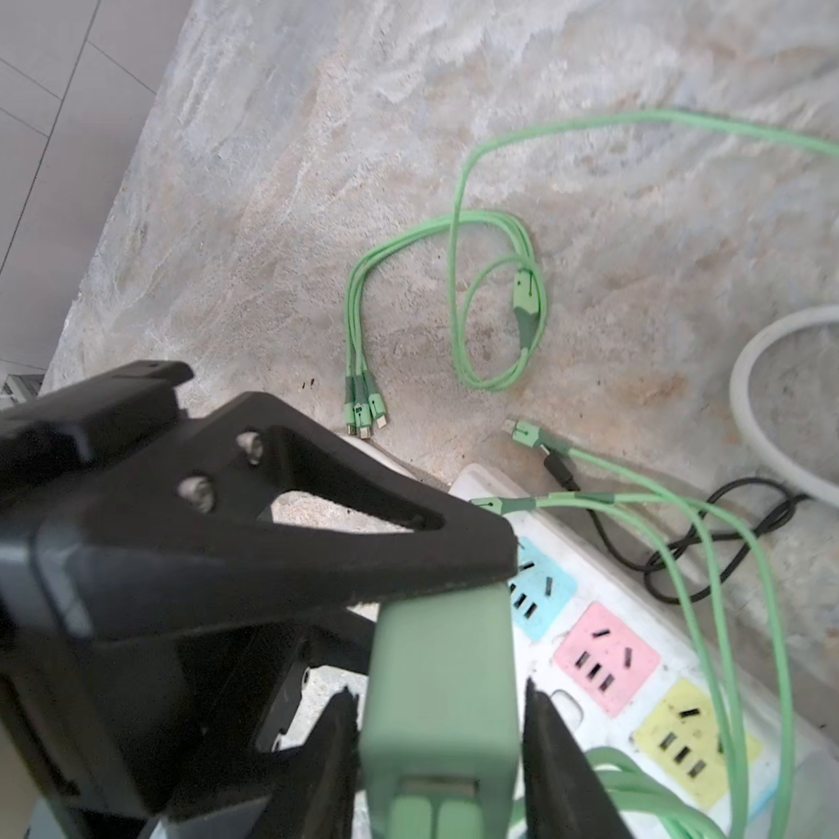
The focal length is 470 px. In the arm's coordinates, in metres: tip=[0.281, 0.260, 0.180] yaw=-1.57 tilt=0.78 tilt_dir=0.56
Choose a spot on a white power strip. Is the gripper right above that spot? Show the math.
White power strip: at (627, 603)
Going straight down, the gripper lands at: (432, 722)
Offset right in the picture: about 0.024 m
Offset up in the picture: about 0.008 m
Picture right, in the arm's axes = (cos(yaw), sin(yaw)) = (cos(-1.57), sin(-1.57)) = (0.001, -1.000)
Picture up, in the arm's axes = (-sin(yaw), cos(yaw)) = (1.000, 0.001)
Move = offset right * picture right + offset up * picture up = 0.024 * (0.001, -1.000) + 0.008 * (1.000, 0.001) = (0.008, -0.024) m
Target = tip + move = (0.281, 0.260) + (0.008, -0.024) = (0.289, 0.236) m
Length of the move = sqrt(0.008^2 + (-0.024)^2) = 0.025 m
Lined up (within 0.02 m)? 0.025 >= 0.02, so no
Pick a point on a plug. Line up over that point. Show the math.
Plug: at (438, 676)
Going straight down, the gripper lands at: (432, 722)
Offset right in the picture: about 0.011 m
Offset up in the picture: about 0.013 m
Picture right, in the arm's axes = (cos(yaw), sin(yaw)) = (cos(-1.57), sin(-1.57)) = (0.001, -1.000)
Picture up, in the arm's axes = (-sin(yaw), cos(yaw)) = (1.000, 0.001)
Move = offset right * picture right + offset up * picture up = 0.011 * (0.001, -1.000) + 0.013 * (1.000, 0.001) = (0.013, -0.011) m
Target = tip + move = (0.281, 0.260) + (0.013, -0.011) = (0.294, 0.249) m
Length of the move = sqrt(0.013^2 + (-0.011)^2) = 0.017 m
Lined up to begin with (within 0.02 m)? 0.017 < 0.02, so yes
